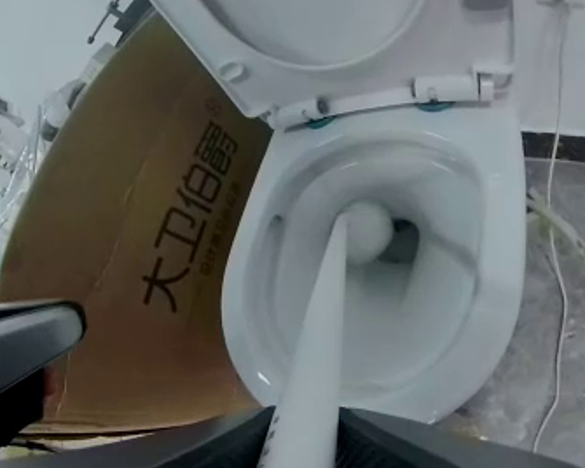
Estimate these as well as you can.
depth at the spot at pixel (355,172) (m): 0.420
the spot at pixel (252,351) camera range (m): 0.297
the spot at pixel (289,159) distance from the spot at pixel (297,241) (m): 0.132
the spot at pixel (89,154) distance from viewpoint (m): 0.314
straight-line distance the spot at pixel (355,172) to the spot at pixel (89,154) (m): 0.389
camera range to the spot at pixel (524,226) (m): 0.194
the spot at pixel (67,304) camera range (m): 0.130
